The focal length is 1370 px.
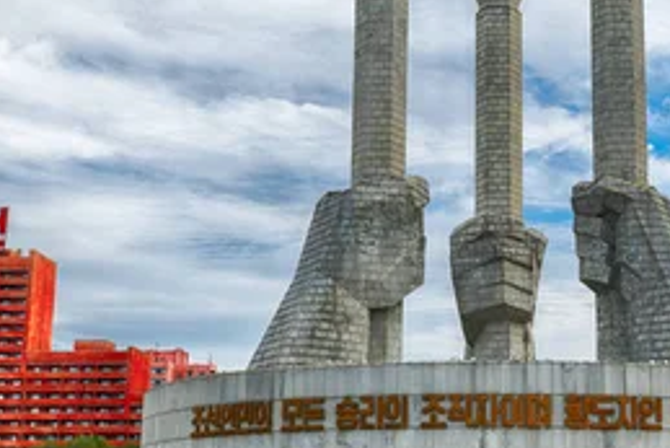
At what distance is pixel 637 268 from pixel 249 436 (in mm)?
18270

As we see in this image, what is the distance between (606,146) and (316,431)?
65.9 ft

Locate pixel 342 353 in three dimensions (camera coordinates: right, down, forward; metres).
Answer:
(0.33, 4.95, 52.91)

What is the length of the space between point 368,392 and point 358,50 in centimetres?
1915

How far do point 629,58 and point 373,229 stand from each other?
13.2 m

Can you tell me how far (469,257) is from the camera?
2176 inches

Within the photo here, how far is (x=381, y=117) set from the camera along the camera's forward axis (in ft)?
186

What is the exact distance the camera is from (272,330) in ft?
176

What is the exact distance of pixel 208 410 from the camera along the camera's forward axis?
4694cm

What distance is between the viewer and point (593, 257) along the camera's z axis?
5627 centimetres

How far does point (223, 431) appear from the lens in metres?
46.2

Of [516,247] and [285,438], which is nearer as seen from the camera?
[285,438]

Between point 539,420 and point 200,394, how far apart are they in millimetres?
11928

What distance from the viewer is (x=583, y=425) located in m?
42.6

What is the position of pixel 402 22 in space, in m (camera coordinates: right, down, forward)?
(2.86, -8.62, 58.21)

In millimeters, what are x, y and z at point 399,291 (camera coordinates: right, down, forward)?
(2614, 2707, 55205)

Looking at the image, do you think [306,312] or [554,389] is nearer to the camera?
[554,389]

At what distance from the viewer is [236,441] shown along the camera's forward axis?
45653 millimetres

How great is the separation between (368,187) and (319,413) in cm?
1422

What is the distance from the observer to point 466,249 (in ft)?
182

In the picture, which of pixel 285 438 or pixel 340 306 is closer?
pixel 285 438
